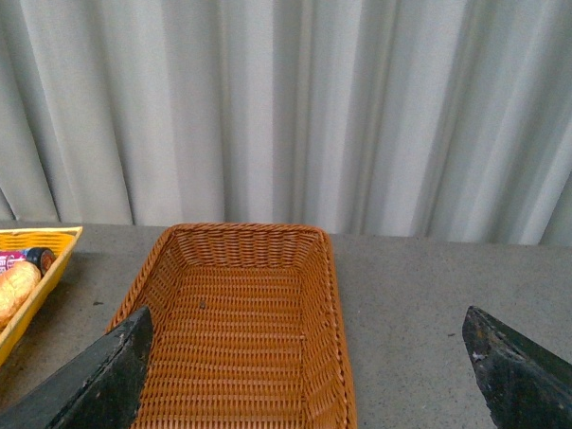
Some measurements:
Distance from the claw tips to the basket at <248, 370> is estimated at 13 in.
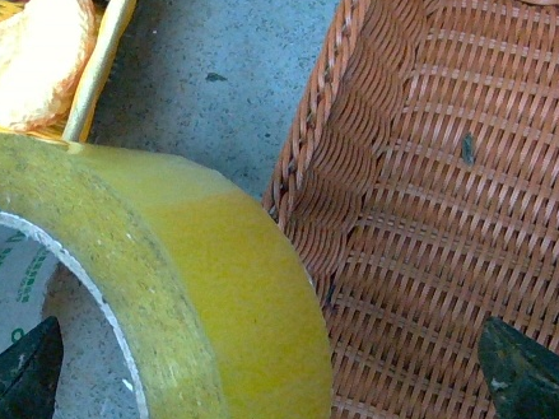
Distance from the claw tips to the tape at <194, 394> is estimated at 1 in.
